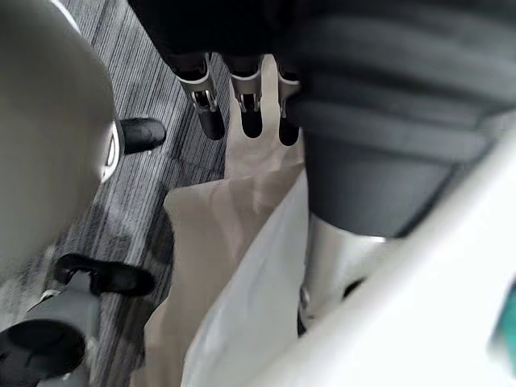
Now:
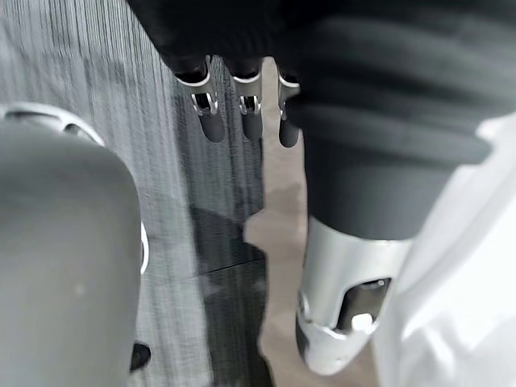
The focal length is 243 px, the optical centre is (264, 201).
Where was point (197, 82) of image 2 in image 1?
on the gripper
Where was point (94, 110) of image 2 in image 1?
hidden
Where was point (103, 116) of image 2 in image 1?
hidden
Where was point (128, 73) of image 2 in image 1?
hidden
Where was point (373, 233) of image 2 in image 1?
on the gripper
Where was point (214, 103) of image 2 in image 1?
on the gripper
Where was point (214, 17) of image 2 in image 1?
on the gripper
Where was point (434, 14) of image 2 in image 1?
on the gripper
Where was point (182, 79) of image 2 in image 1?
on the gripper
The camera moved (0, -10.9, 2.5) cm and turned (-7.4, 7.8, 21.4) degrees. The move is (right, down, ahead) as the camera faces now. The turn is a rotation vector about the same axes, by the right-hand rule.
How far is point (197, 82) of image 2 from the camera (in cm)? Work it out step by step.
In image 1: it moves with the camera, so can't triangulate
Depth ≈ 12.9 cm
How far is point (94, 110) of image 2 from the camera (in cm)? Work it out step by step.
In image 1: hidden, so can't triangulate
Depth ≈ 50.9 cm
